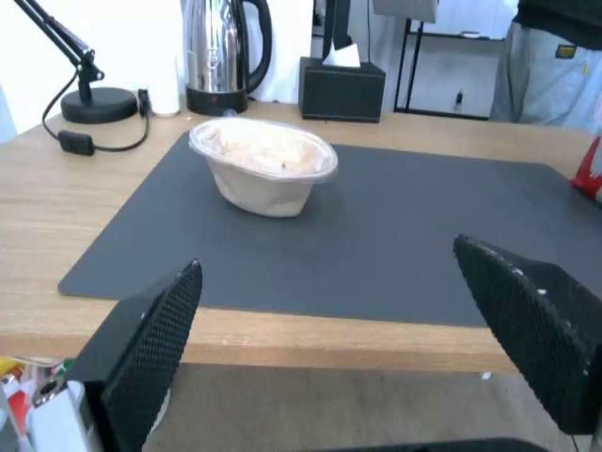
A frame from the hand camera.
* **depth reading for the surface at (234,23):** 26.7 inches.
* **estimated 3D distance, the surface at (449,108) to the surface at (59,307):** 128.3 inches.
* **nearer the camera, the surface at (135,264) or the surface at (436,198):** The surface at (135,264).
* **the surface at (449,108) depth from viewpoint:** 115.4 inches.
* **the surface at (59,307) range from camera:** 10.9 inches.
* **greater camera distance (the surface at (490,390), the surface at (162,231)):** The surface at (490,390).
